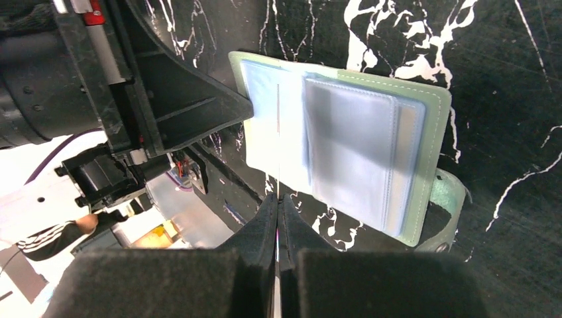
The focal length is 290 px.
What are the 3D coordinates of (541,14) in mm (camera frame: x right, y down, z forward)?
(83, -47, 91)

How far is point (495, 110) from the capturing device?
0.369 ft

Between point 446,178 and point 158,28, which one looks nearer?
point 446,178

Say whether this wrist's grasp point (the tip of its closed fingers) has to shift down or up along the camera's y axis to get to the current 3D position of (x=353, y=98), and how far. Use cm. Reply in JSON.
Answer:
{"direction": "up", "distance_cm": 5.2}

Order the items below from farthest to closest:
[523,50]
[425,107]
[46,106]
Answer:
1. [46,106]
2. [425,107]
3. [523,50]

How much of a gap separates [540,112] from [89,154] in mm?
447

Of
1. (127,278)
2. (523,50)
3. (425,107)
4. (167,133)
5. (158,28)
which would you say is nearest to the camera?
(127,278)

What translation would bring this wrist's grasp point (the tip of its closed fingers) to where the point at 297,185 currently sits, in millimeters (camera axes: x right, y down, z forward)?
(15, 0, 84)

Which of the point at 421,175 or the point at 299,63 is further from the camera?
the point at 299,63

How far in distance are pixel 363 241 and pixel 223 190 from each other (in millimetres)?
232

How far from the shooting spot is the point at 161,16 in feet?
0.910

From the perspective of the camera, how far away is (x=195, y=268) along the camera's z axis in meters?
0.032

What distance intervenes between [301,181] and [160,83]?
0.122 meters

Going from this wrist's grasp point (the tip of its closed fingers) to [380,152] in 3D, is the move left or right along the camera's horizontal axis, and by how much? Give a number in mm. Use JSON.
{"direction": "right", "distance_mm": 55}

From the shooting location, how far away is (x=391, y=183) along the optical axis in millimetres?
160

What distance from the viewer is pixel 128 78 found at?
0.158m

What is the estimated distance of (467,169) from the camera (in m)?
0.132

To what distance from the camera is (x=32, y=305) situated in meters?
0.810

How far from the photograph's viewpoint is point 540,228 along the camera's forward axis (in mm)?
122

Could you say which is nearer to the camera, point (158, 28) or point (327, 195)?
point (327, 195)

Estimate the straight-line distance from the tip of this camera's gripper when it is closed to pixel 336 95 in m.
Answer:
0.065

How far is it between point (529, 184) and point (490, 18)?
6.8 cm

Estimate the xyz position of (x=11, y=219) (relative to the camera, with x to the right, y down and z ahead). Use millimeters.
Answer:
(-309, 66, 325)

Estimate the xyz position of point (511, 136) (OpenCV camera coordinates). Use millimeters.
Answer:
(92, -10, 113)

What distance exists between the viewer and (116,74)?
0.503 feet

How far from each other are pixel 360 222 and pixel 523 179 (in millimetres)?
108
